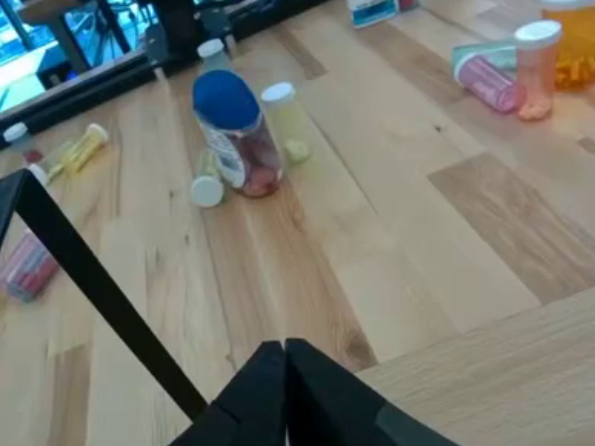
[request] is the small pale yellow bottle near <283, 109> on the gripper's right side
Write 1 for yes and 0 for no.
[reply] 1
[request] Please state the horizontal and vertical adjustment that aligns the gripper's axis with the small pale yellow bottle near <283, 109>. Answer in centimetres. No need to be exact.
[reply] Right 3 centimetres, up 4 centimetres
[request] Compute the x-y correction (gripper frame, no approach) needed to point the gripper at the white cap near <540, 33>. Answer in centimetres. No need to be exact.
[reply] Right 19 centimetres, up 9 centimetres
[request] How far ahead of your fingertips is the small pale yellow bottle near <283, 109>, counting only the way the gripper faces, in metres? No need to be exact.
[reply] Approximately 0.32 metres
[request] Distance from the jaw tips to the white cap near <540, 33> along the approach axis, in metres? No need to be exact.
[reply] Approximately 0.26 metres
